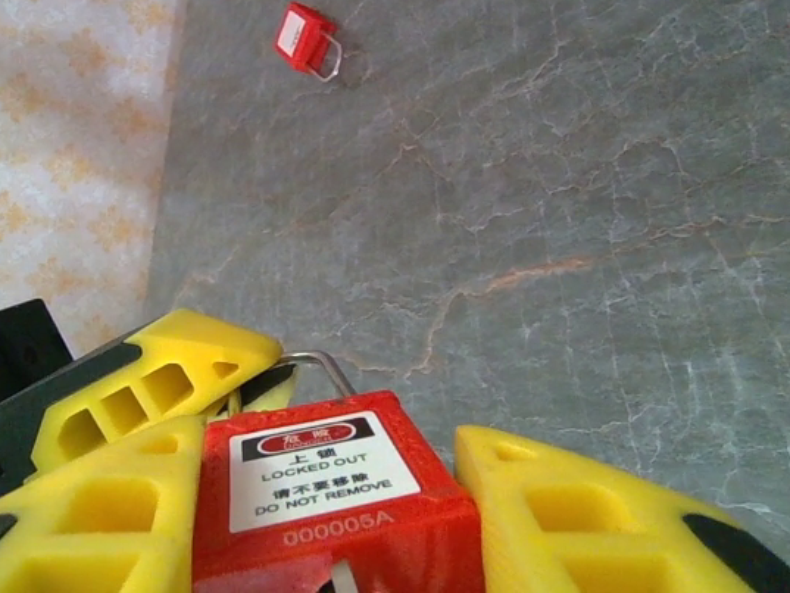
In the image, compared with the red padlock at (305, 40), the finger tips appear lower.
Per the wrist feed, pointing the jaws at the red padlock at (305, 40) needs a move up.
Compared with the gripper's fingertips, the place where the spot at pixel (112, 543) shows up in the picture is lower.
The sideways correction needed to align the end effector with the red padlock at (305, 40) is 2.9 cm to the left.
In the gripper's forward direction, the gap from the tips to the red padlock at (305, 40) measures 35.2 cm.
